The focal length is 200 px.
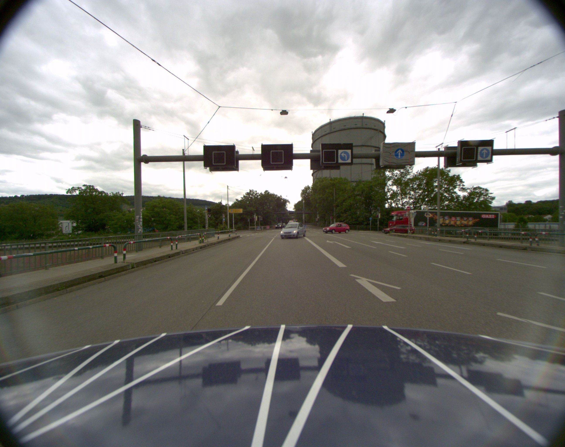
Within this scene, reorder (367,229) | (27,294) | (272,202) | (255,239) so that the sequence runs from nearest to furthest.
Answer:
1. (27,294)
2. (255,239)
3. (367,229)
4. (272,202)

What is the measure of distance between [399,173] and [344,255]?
137ft

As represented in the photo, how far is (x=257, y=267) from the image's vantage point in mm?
7587

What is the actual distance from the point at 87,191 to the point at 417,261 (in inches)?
2336

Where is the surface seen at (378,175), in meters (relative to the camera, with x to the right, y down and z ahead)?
(21.41, -11.23, 44.58)

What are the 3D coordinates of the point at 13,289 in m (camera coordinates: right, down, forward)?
(-7.30, 1.73, 5.35)

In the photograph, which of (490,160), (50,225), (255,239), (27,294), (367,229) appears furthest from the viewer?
(50,225)

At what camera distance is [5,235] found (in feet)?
145

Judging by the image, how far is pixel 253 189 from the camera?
214 ft

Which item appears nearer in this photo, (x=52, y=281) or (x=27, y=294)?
(x=27, y=294)

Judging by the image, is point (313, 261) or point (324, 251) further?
point (324, 251)

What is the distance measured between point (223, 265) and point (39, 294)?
4.81 meters

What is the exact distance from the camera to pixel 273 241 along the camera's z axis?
59.7 feet

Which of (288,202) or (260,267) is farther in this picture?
(288,202)

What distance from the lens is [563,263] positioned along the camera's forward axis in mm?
8311

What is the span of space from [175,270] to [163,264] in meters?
1.68

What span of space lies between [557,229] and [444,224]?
76.2 feet

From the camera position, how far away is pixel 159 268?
8.19 metres

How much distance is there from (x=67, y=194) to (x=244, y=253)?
2046 inches

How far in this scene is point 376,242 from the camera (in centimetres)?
1755

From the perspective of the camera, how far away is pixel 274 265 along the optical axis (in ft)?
25.9

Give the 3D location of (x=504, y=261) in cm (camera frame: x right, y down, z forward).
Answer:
(995, 161, 892)

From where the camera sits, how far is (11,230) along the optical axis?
38633 millimetres
